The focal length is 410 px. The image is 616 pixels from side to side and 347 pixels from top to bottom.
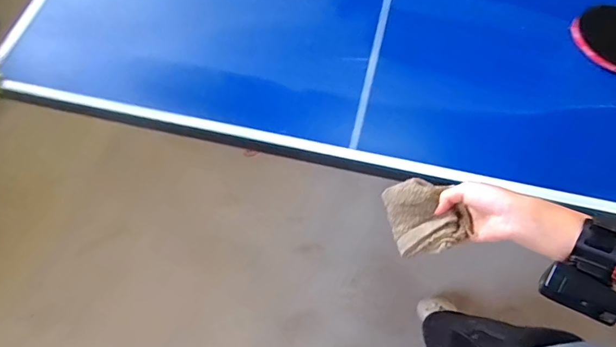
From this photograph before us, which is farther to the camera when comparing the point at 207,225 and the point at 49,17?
the point at 207,225

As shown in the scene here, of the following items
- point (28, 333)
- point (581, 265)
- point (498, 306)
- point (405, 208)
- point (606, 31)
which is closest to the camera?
point (581, 265)

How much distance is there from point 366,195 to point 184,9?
0.868m

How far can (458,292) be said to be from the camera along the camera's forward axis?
1337 mm

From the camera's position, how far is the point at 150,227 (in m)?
1.612

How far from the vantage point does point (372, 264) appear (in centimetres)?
141.3

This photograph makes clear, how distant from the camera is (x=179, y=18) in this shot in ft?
2.889

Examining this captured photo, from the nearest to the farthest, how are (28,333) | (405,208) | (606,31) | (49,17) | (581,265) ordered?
1. (581,265)
2. (405,208)
3. (49,17)
4. (606,31)
5. (28,333)

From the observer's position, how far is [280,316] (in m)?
1.349

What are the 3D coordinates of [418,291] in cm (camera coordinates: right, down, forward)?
(36.7, 39.1, 135.9)

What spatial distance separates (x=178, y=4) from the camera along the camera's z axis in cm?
90.0

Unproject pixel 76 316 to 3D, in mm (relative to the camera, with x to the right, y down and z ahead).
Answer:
(-802, 494, 1434)

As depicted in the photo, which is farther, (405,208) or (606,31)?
(606,31)

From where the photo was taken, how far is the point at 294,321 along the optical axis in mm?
1336

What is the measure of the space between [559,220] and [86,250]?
158.9cm

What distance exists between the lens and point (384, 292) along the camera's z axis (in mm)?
1375

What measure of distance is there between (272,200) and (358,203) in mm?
333

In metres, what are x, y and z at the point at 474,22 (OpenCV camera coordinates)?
(0.327, -0.296, 0.810)

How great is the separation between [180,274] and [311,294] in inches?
20.86

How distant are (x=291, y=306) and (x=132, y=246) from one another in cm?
68.0

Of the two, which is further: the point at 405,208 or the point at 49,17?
the point at 49,17

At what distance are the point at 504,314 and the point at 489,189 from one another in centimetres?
102.3

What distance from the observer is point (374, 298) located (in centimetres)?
137.0
